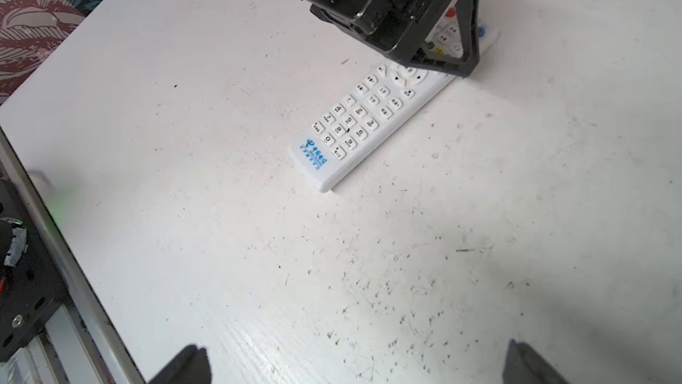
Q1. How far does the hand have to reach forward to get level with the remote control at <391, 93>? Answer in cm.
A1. Around 21.4 cm.

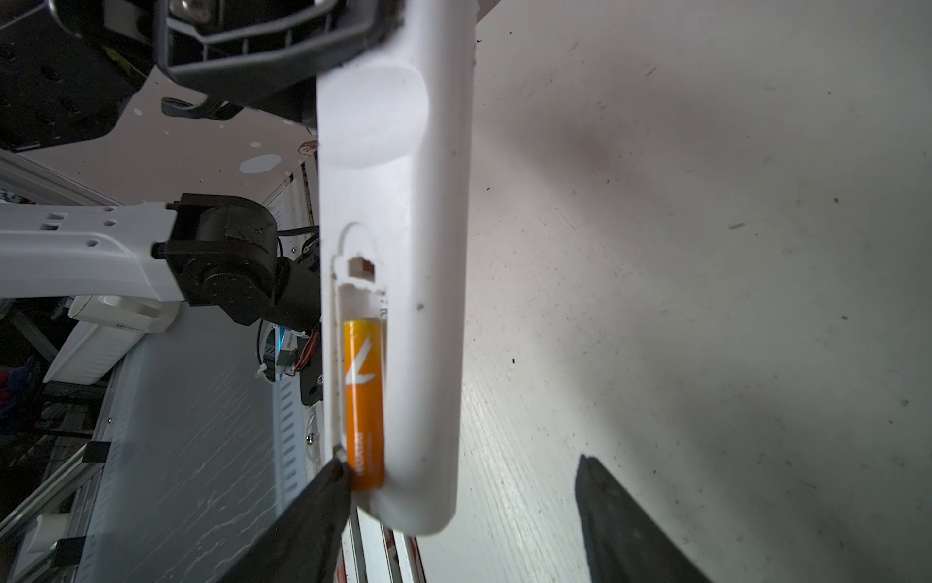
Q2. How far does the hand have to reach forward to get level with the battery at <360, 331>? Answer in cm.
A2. Around 1.1 cm.

